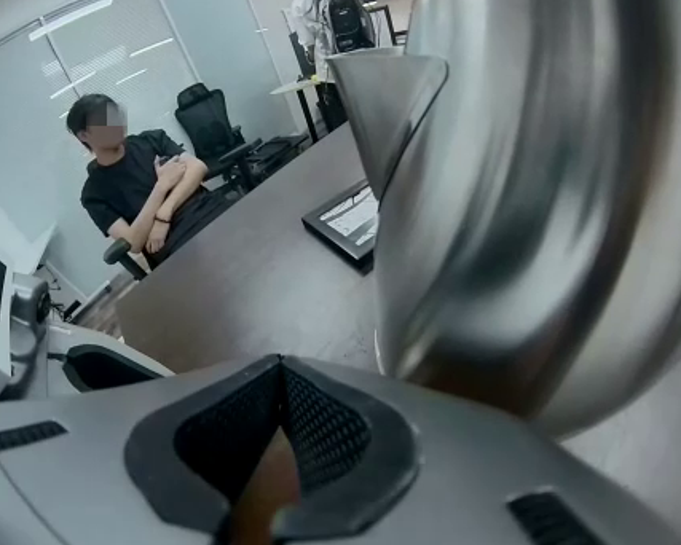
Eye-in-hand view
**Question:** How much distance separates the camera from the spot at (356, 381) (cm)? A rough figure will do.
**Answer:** 9

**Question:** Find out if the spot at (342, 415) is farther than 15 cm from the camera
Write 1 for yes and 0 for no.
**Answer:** 0

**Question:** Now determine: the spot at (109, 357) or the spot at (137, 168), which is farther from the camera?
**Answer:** spot at (137, 168)

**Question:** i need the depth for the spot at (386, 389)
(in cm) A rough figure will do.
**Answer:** 8

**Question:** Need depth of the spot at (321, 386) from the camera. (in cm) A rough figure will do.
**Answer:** 8

